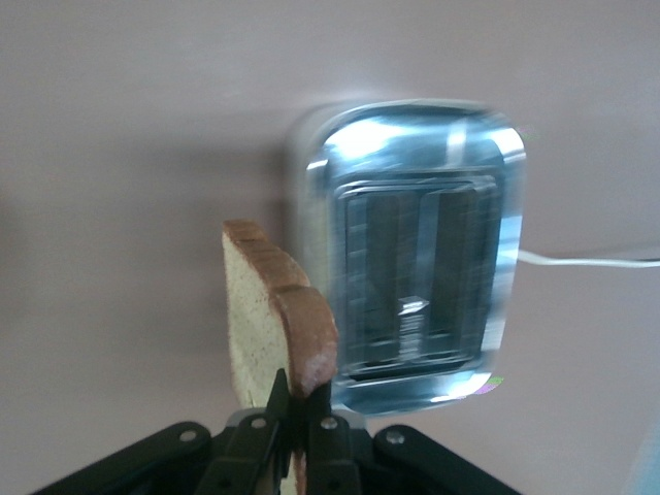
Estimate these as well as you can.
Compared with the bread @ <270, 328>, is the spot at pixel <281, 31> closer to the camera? nope
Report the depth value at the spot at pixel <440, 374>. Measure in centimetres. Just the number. 33.2
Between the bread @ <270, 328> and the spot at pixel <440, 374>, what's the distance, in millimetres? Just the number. 221
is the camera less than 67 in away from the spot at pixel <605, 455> yep
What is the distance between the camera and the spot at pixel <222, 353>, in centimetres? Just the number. 49.3
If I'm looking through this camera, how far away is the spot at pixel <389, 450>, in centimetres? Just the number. 10.5
